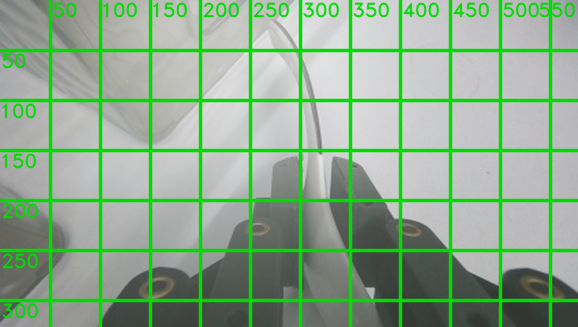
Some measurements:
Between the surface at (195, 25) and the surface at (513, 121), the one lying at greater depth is the surface at (513, 121).
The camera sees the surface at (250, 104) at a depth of 6 inches.
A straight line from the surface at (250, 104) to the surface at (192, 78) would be 1 inch long.
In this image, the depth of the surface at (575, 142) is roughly 6 inches.
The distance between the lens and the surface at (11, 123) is 5 inches.
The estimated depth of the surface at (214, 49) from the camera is 5 inches.
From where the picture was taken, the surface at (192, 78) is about 5 inches away.
